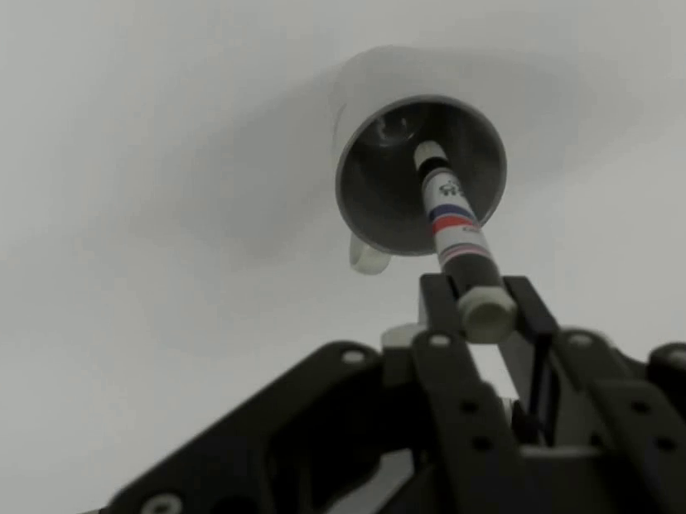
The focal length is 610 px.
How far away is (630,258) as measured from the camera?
0.489m

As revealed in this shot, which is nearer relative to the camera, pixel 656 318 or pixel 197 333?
pixel 197 333

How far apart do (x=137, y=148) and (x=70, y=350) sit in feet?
0.605

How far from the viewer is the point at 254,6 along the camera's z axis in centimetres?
36.5

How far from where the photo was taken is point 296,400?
4.24 inches

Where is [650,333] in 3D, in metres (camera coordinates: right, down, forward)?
(0.277, 0.069, 0.536)

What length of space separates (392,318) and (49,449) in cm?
32.0

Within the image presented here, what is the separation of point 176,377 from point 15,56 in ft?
0.883

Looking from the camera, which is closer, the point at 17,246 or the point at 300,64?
the point at 300,64

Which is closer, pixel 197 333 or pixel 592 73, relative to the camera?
pixel 592 73

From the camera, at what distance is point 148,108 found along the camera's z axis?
0.393 m

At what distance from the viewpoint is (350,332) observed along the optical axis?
1.654 ft

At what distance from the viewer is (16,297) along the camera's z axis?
1.505ft

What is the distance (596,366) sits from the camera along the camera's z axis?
4.63 inches

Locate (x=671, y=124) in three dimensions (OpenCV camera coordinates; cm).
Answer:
(23.8, -9.6, 42.9)

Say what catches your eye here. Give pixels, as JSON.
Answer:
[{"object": "marker", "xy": [456, 214]}]

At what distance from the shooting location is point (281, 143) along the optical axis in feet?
1.355

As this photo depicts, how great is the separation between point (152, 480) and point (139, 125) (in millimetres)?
345
